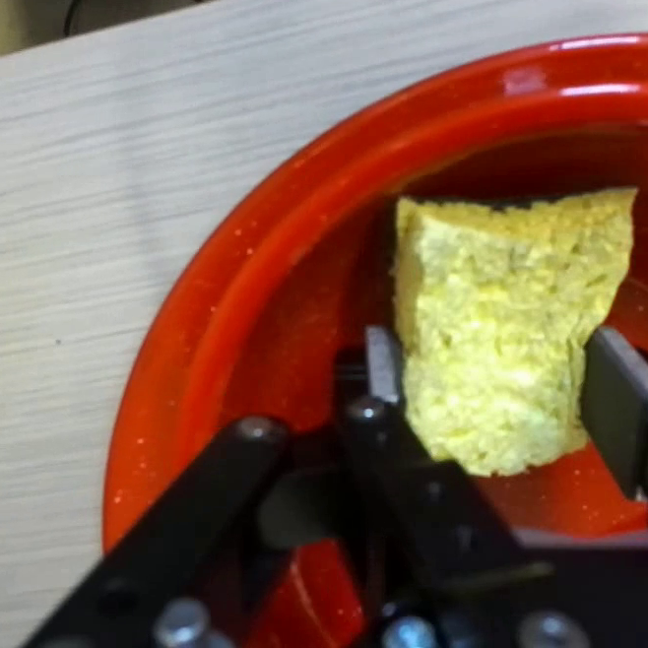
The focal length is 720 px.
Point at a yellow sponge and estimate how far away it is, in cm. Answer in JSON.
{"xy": [512, 272], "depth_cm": 15.1}
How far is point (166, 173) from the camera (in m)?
0.193
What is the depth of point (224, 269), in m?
0.168
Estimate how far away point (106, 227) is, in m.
0.198
